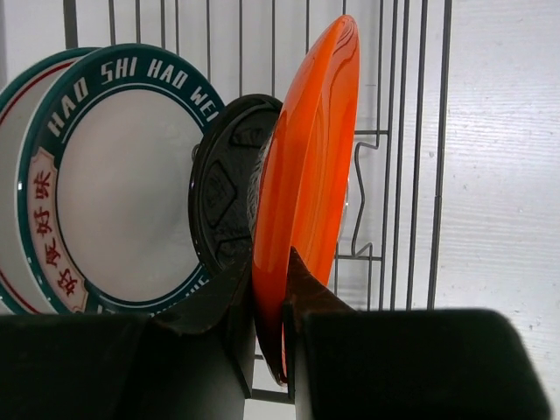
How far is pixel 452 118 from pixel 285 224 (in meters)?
0.265

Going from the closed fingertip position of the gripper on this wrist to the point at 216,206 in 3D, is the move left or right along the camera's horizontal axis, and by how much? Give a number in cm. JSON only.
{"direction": "left", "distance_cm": 3.8}

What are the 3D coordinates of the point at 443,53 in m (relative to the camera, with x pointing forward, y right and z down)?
(0.291, 0.138, -0.138)

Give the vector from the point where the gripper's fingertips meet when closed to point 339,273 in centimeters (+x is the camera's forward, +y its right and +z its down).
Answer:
(18.1, 6.1, 4.0)

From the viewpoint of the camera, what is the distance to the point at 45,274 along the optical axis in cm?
16.3

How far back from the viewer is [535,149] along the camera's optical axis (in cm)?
28.6

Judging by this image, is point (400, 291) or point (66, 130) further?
point (400, 291)

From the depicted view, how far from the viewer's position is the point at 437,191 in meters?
0.305

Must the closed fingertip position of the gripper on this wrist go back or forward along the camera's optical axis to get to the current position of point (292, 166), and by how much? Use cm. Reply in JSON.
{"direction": "back", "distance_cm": 5.5}

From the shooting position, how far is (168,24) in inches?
13.03

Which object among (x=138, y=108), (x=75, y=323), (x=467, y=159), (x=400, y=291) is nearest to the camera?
(x=75, y=323)

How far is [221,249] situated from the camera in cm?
23.1

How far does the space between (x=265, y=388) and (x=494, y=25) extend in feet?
1.299

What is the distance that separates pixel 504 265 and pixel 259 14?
318 millimetres

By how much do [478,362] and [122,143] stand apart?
23.1 centimetres

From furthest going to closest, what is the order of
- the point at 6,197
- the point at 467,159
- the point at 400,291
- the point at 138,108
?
1. the point at 400,291
2. the point at 467,159
3. the point at 138,108
4. the point at 6,197

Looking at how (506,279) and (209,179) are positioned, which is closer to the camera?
(209,179)

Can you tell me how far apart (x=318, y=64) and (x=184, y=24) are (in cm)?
27.8

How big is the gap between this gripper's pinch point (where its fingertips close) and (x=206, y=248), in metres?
0.078

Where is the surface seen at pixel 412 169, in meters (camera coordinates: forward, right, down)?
(0.307, 0.117, -0.041)

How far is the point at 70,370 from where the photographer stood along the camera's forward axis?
0.030 metres

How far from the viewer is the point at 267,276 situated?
0.095m

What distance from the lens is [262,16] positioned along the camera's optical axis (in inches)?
12.39

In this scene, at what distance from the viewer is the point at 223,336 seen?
68mm

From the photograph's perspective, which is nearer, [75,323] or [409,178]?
[75,323]

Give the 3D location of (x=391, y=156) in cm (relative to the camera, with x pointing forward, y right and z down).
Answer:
(30.9, 9.9, -5.3)

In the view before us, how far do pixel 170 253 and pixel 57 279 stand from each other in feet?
0.319
